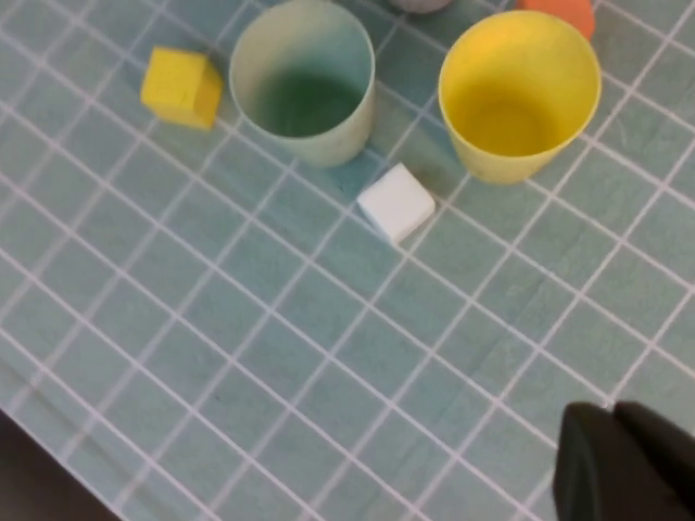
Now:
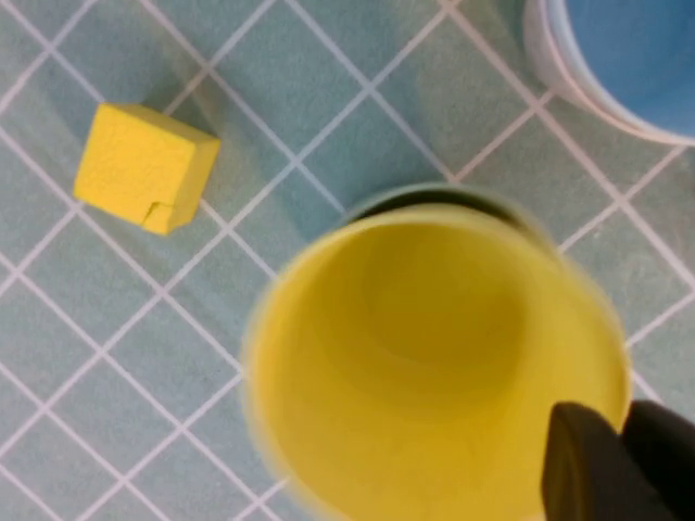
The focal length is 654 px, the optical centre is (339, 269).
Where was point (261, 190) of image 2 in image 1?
hidden
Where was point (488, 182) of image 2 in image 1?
[390, 73]
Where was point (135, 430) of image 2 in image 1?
[183, 285]
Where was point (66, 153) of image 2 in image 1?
[132, 109]
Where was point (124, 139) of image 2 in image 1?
[167, 62]
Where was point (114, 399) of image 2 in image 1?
[168, 266]
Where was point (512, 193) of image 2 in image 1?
[406, 76]
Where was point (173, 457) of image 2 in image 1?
[211, 300]
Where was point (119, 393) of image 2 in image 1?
[171, 260]
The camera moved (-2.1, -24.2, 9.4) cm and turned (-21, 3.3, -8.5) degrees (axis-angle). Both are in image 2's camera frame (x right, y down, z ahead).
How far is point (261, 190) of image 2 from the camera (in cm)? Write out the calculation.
Match in image 1: hidden, so can't triangulate
Estimated depth ≈ 28.5 cm
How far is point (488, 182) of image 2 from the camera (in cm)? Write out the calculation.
Match in image 1: (390, 73)
Lens distortion: small
With the camera's turn undone = (390, 73) rotated by (21, -3.3, 8.5) degrees = (413, -223)
Parallax in y = -223 − 182 = -405 px
Pixels from centre = -223 − 269 = -492 px
Depth = (focal length × move down − pixels from centre × move ahead) ÷ parallax = (654 × (-24.2) − (-492) × 9.4) ÷ (-405) = (-15826.8 − (-4624.8)) ÷ (-405) = -11202 ÷ (-405) = 27.7 cm
